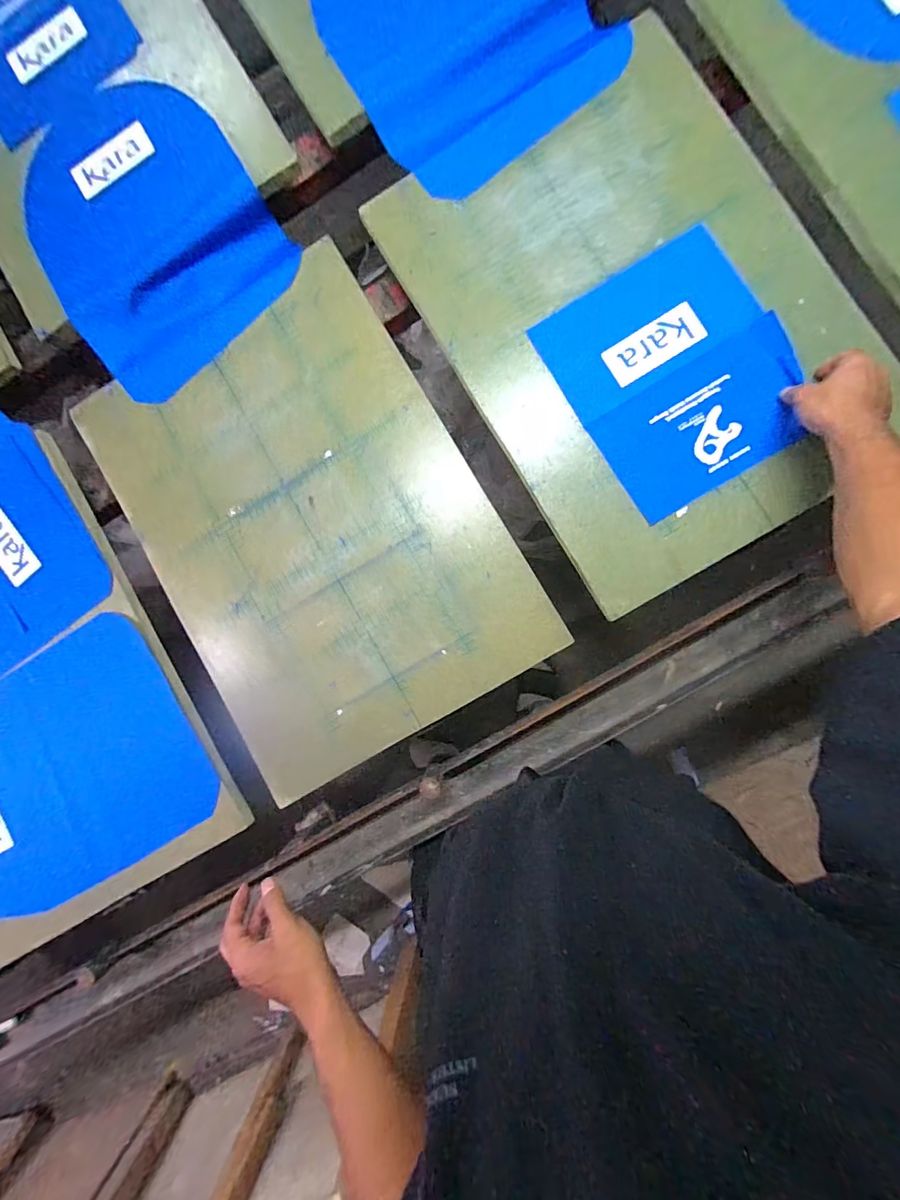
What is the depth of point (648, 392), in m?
0.54
